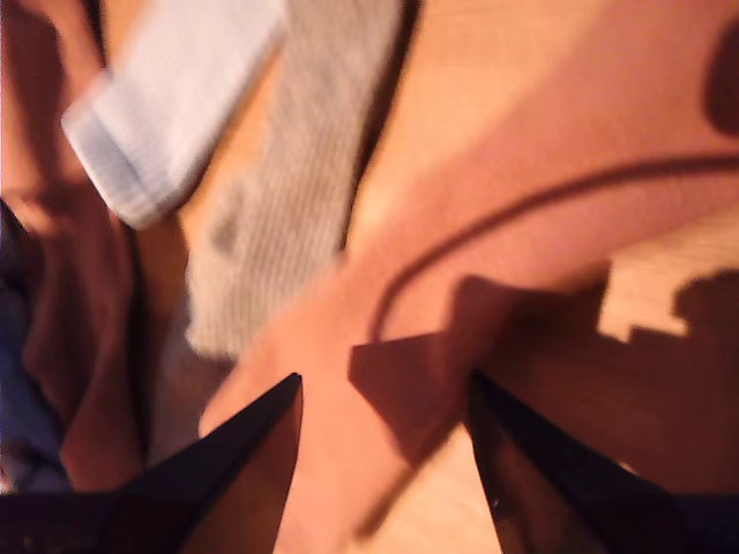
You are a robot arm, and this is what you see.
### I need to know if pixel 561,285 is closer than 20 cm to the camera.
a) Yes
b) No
a

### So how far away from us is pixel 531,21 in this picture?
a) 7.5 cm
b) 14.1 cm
b

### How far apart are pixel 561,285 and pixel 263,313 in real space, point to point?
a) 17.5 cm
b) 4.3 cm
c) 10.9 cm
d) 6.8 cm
c

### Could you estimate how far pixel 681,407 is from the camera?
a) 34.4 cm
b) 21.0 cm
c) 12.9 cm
c

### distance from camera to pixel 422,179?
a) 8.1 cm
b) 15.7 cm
b

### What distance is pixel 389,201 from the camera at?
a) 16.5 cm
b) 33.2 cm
a

